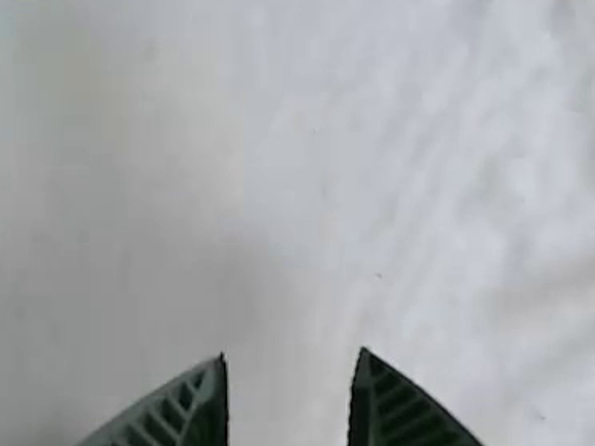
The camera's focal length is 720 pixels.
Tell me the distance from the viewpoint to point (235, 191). 19.2 cm
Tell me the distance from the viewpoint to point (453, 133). 18.6 cm
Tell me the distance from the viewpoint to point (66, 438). 18.5 cm
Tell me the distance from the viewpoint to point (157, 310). 18.8 cm
